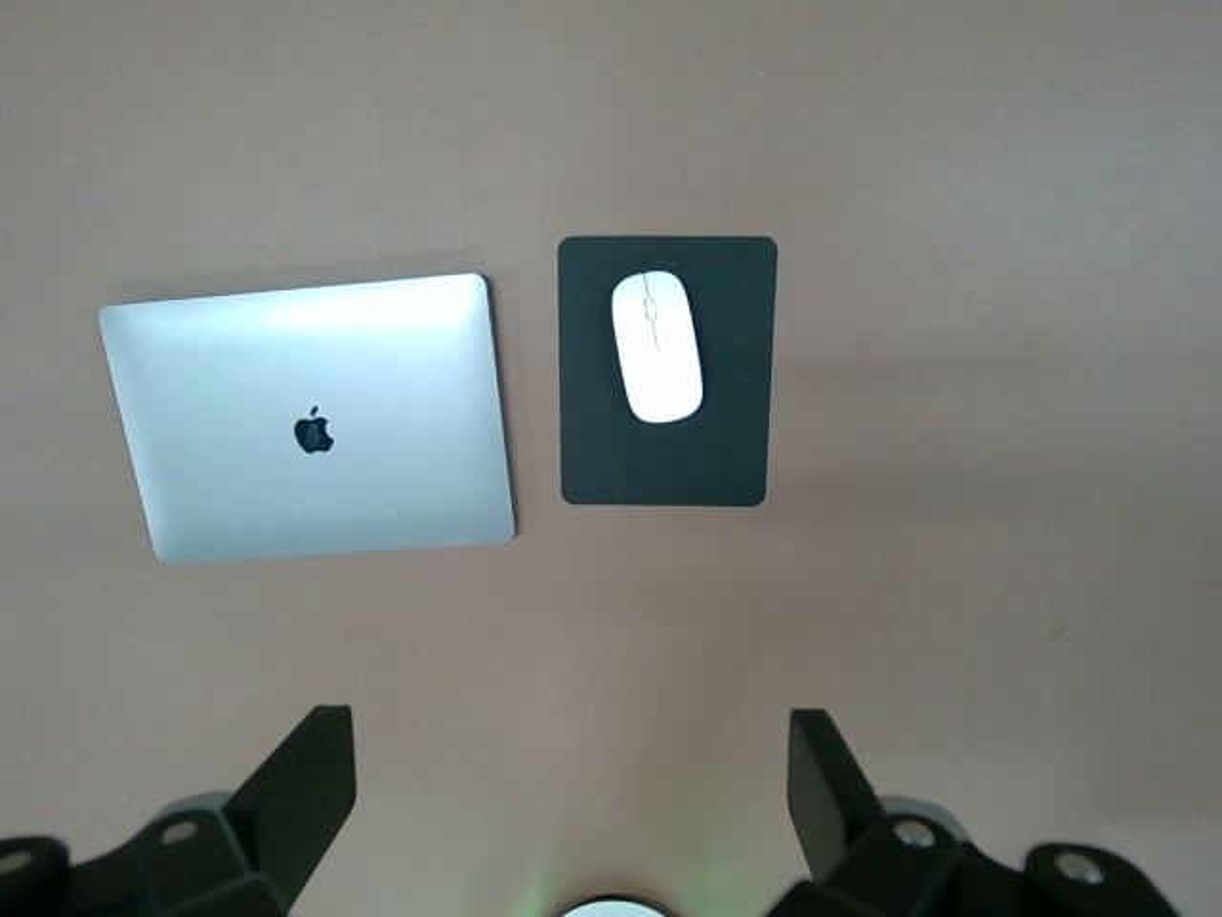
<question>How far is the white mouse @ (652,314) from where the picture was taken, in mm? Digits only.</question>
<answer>537</answer>
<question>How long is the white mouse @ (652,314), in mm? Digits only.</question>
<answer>109</answer>
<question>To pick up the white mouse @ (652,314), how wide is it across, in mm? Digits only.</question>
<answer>55</answer>
